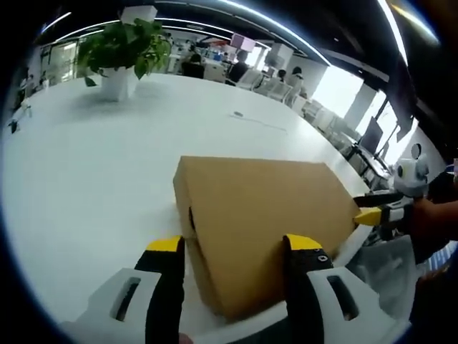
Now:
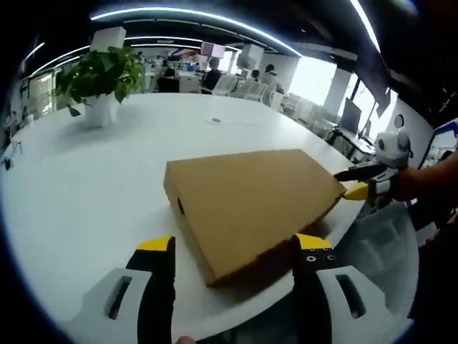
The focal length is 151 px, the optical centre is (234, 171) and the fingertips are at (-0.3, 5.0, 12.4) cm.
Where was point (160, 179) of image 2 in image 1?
[171, 174]
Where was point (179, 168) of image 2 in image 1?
[194, 165]
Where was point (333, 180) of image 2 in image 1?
[351, 202]
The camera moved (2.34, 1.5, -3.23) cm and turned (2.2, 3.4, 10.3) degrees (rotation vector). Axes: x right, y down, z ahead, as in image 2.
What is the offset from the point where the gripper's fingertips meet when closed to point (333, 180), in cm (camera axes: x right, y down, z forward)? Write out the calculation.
Same point in image 1: (351, 202)
Lens distortion: too large to triangulate
Estimated depth ≈ 25.7 cm
Right of the camera ≈ 19.8 cm
Down from the camera ≈ 1.9 cm
From the fingertips = (right, down, depth) - fingertips = (19.8, 1.9, 25.7) - (-0.3, 5.0, 12.4) = (20.1, -3.1, 13.3) cm
Between the fingers? no
